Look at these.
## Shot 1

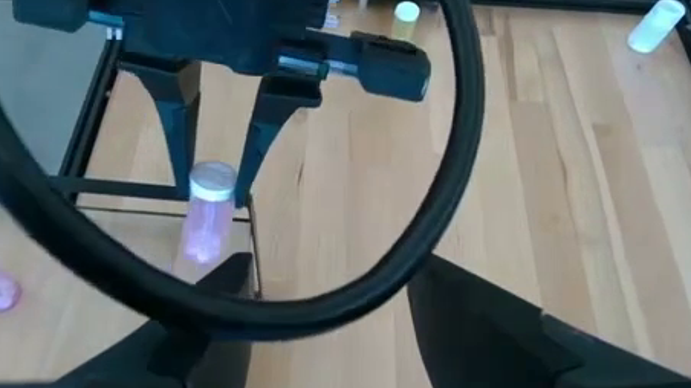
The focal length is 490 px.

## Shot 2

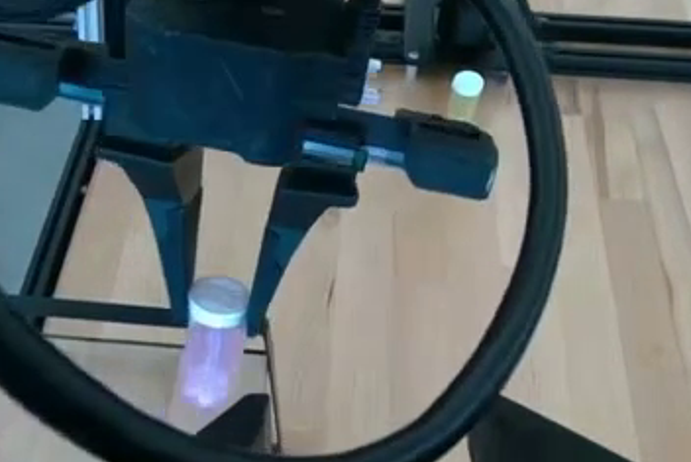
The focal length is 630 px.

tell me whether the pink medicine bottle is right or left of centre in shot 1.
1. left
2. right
1
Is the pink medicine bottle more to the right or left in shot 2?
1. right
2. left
2
